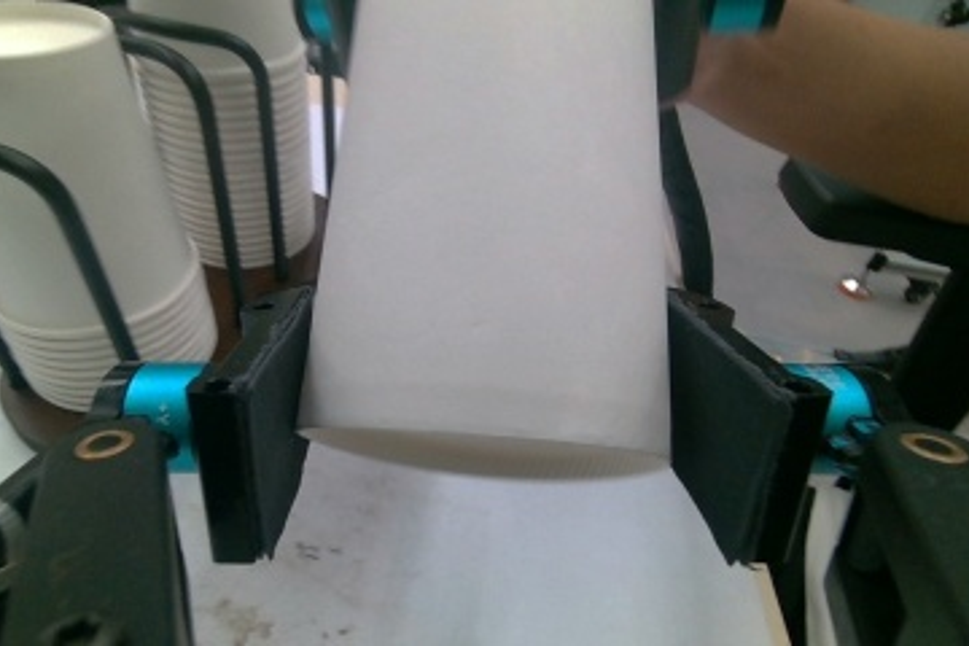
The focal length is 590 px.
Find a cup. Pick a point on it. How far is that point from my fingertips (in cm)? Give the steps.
Where the fingertips would meet: at (477, 361), depth ≈ 11.4 cm
Cup: at (483, 230), depth ≈ 8.0 cm
Ahead = object depth − fingertip depth = 8.0 − 11.4 = -3.4 cm
Right of the fingertips ≈ -0.2 cm
Down from the fingertips ≈ -2.0 cm
Straight-line distance = √(ahead² + right² + down²) = √((-3.4)² + (-0.2)² + (-2.0)²) = 3.9 cm
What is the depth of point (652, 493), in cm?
23.9
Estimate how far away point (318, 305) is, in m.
0.091
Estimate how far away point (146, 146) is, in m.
0.191
